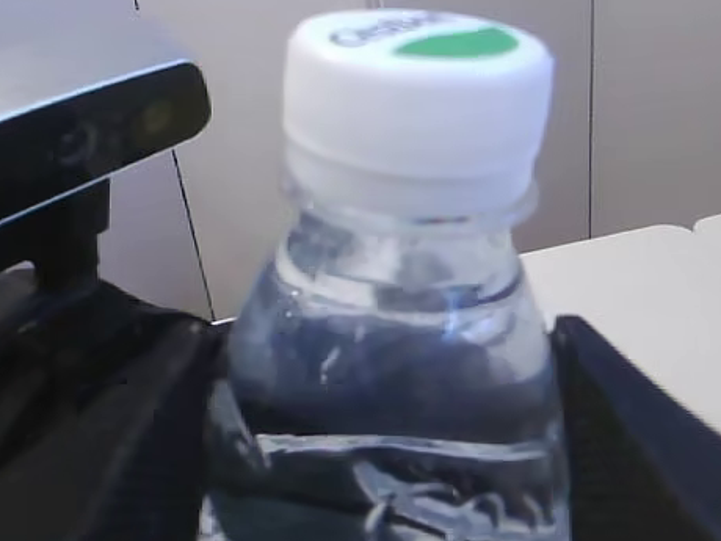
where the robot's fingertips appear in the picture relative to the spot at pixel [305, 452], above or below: Above.
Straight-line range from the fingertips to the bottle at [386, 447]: 25 millimeters.
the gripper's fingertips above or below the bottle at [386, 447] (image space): Above.
